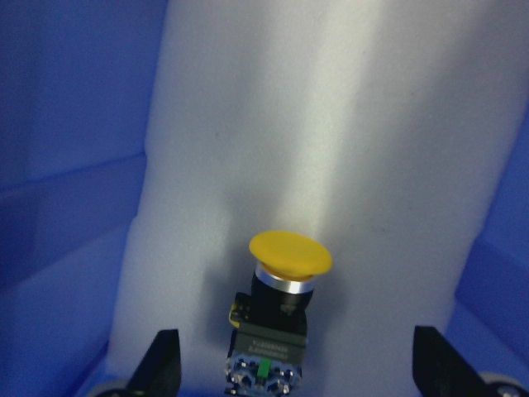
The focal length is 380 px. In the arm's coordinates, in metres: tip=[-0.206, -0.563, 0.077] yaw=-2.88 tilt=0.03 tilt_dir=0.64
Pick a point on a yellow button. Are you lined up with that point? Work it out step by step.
Yellow button: at (294, 256)
Where the gripper would land: (292, 312)
Gap right in the picture: about 0.002 m
Gap up in the picture: about 0.025 m
Picture right, in the arm's axes = (cos(yaw), sin(yaw)) = (cos(-2.88), sin(-2.88)) = (-0.966, -0.259)
Picture up, in the arm's axes = (-sin(yaw), cos(yaw)) = (0.259, -0.966)
Move = gap right * picture right + gap up * picture up = 0.002 * (-0.966, -0.259) + 0.025 * (0.259, -0.966) = (0.005, -0.025) m
New position = tip + move = (-0.206, -0.563) + (0.005, -0.025) = (-0.201, -0.588) m
Length of the move = sqrt(0.005^2 + (-0.025)^2) = 0.025 m
Lined up (within 0.02 m)? 0.025 >= 0.02, so no
